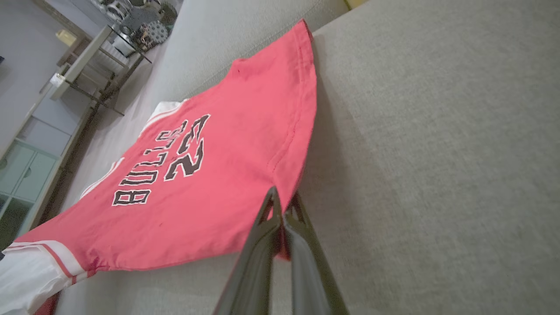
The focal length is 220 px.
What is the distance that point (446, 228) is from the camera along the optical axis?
124mm

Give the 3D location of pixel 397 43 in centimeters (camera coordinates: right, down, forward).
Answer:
(11.0, -12.4, 20.0)

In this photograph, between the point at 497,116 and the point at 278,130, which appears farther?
the point at 278,130

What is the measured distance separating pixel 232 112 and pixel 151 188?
136 millimetres

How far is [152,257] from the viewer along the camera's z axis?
0.590ft

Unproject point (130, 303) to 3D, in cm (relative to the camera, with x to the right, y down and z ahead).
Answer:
(-16.7, 14.2, 23.2)

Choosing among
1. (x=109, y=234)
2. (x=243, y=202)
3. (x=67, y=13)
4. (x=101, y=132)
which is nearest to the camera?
(x=243, y=202)

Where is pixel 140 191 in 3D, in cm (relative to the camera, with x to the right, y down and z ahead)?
(-17.5, 2.0, 26.8)

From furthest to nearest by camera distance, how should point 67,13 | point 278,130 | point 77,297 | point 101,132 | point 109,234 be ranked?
1. point 67,13
2. point 101,132
3. point 77,297
4. point 109,234
5. point 278,130

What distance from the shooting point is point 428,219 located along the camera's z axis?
13.1 centimetres

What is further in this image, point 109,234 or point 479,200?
point 109,234

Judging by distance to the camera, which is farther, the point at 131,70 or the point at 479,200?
the point at 131,70

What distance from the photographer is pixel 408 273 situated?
125 mm

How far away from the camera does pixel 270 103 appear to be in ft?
0.755

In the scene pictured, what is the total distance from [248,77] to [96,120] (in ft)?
9.480

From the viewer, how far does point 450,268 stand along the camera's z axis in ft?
0.383

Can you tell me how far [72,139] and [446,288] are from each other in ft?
8.954

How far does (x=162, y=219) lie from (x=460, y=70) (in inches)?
11.11

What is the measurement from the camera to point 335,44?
0.819 feet

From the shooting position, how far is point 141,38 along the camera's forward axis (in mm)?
2330

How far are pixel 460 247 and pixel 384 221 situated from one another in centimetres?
4.1

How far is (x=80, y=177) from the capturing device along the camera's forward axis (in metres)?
1.779

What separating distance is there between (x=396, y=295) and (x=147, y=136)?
416 mm
